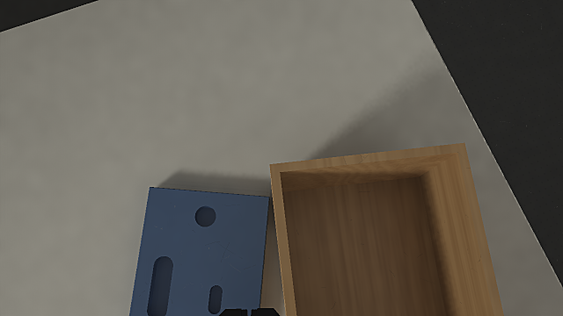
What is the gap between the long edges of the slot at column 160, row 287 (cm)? roughly 1.3 cm
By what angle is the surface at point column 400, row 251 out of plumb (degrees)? roughly 90°
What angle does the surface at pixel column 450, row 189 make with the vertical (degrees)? roughly 0°
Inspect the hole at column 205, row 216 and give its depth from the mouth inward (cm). roughly 0.8 cm
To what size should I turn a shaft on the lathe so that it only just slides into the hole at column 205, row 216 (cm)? roughly 1.4 cm
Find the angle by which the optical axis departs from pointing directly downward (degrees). roughly 14°
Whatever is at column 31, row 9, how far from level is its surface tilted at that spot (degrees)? roughly 90°
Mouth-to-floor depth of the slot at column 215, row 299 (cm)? roughly 0.7 cm
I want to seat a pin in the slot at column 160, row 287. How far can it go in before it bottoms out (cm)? roughly 0.8 cm
